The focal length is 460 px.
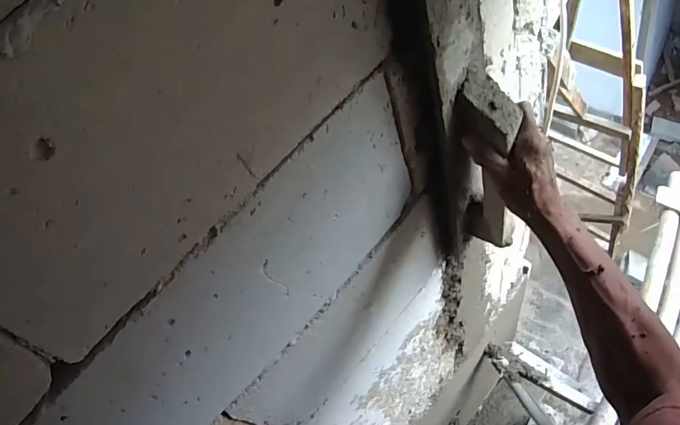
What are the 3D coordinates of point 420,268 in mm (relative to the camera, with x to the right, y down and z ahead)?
(116, 83, 660)

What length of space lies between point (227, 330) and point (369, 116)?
228 mm

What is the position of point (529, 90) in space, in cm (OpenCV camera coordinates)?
(31.0, -19.1, 68.6)

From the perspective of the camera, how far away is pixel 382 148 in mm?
437

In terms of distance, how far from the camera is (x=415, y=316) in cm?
75.1

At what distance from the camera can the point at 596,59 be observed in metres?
1.642

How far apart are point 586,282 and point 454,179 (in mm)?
195

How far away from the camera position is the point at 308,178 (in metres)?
0.377

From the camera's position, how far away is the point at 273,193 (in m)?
0.353

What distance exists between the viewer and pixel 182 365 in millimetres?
370

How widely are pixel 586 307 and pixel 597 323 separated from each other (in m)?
0.020

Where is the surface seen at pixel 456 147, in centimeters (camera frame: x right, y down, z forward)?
(12.3, -6.6, 47.1)

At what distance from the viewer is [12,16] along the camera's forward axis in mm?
160

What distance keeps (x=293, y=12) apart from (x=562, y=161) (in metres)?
3.760

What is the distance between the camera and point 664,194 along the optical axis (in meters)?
1.448

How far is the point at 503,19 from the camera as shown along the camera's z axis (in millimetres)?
510

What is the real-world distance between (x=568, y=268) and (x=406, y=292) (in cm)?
28.6

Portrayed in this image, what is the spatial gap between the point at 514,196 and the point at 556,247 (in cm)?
6.9
